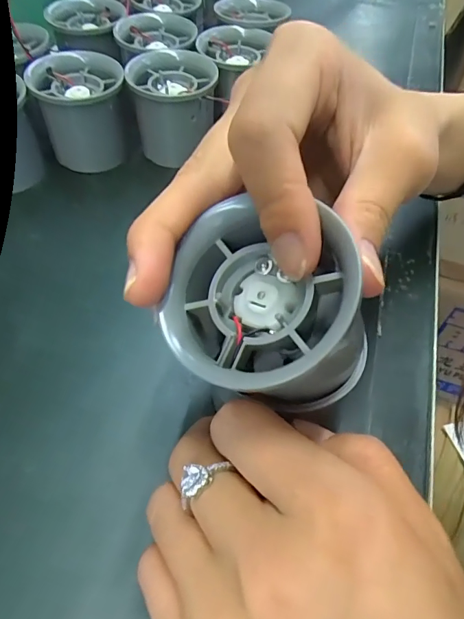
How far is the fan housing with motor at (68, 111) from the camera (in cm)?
27.3
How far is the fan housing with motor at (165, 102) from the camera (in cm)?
27.9
